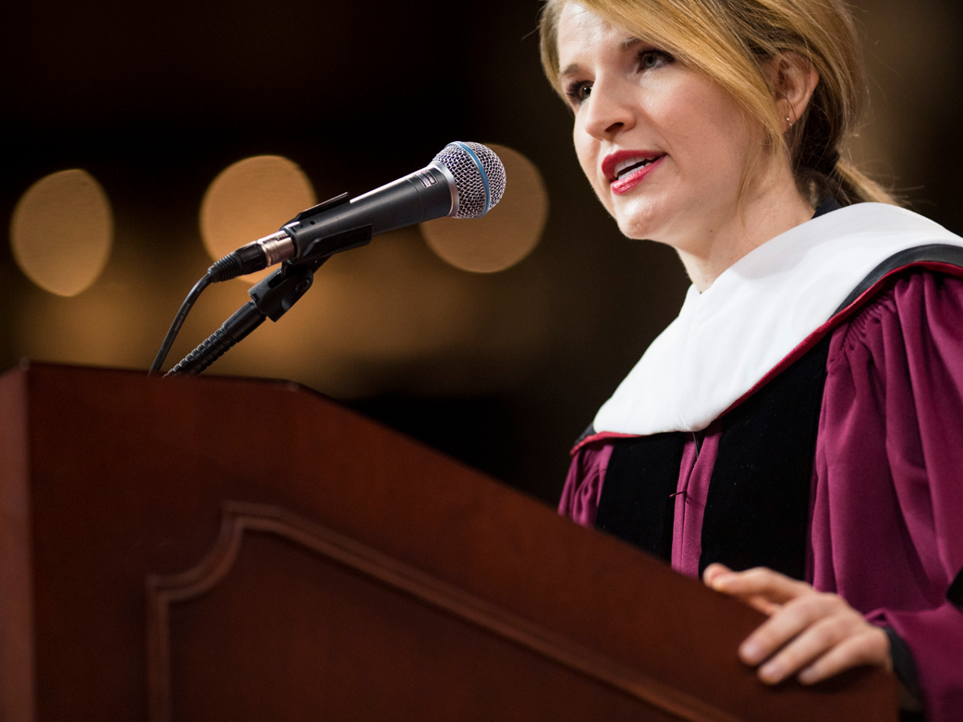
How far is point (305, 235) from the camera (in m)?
3.28
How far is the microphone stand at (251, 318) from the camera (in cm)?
326.3
